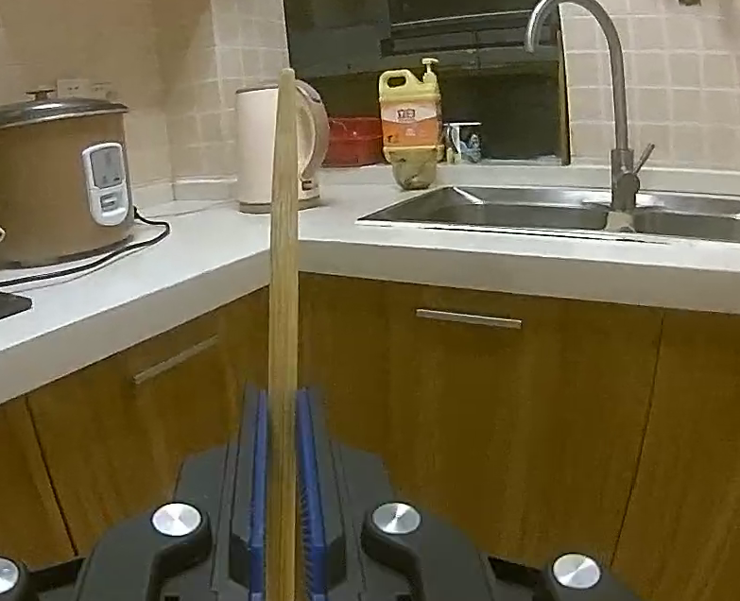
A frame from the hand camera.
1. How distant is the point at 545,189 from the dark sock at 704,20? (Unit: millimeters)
Not in this picture.
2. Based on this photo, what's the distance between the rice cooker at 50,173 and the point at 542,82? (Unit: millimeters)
1028
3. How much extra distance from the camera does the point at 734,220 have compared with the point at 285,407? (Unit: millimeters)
739
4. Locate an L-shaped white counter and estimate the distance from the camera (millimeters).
135,296, 595 millimeters
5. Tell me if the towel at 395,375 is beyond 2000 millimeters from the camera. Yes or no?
Can't see any towel.
